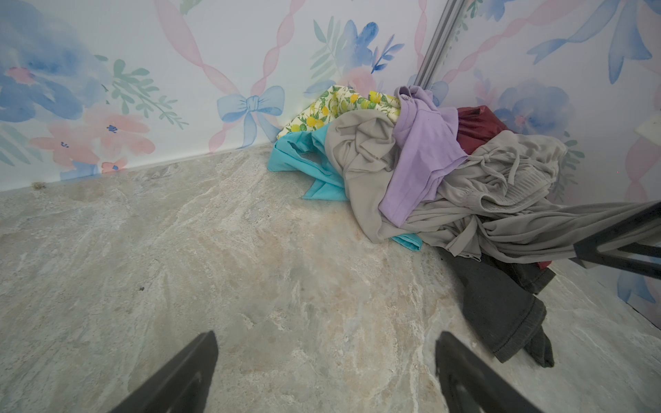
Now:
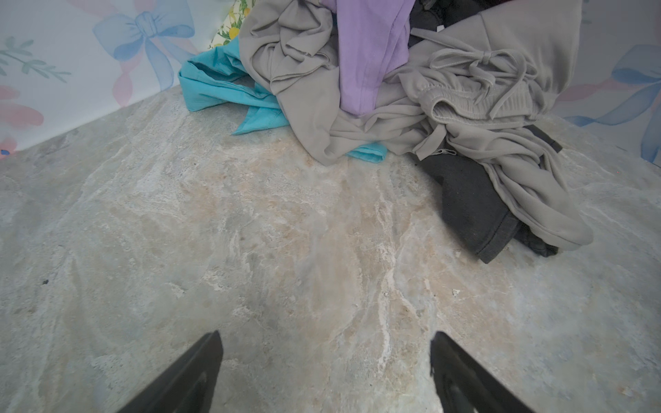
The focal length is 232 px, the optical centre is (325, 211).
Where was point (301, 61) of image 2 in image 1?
[370, 161]
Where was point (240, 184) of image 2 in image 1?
[303, 242]
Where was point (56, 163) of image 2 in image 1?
[159, 188]
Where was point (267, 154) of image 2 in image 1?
[325, 221]
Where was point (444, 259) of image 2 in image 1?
hidden
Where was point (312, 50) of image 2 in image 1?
[379, 155]
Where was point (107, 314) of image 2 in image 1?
[189, 329]
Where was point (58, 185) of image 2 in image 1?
[158, 207]
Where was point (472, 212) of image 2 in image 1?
[488, 312]
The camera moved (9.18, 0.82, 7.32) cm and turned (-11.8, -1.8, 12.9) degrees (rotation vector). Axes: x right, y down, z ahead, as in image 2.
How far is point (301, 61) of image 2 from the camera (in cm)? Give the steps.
In image 1: (370, 161)
Lens distortion: small, but non-square pixels can throw off triangulation
Estimated depth: about 31.8 cm
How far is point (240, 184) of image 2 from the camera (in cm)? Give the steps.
In image 1: (303, 242)
Lens distortion: small
Corrected for the turn = (303, 242) rotated by (11.8, 1.8, -12.9) degrees = (312, 198)
Shift in x = 312 - 240 = 72 px
Pixels from centre = 312 - 325 = -13 px
Depth = (focal length * move right - pixels from centre * move ahead) / shift = (232 * 9.18 - (-13) * 7.32) / 72 = (2129.76 - (-95.16)) / 72 = 2224.92 / 72 = 30.9 cm
